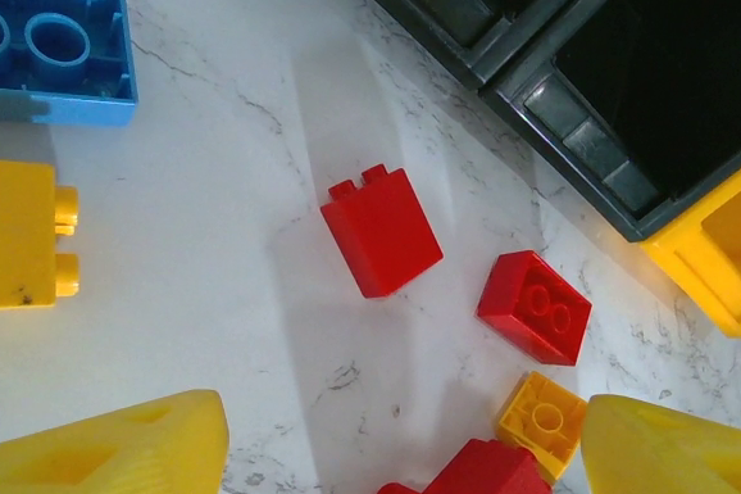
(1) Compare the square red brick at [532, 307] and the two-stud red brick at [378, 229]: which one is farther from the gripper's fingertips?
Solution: square red brick
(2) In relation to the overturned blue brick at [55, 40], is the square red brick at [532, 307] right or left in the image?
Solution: right
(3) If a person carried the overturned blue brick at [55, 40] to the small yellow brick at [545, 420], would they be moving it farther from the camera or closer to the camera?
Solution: farther
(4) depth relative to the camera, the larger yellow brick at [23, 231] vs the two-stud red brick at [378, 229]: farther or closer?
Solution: closer
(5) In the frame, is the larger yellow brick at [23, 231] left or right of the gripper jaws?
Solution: left
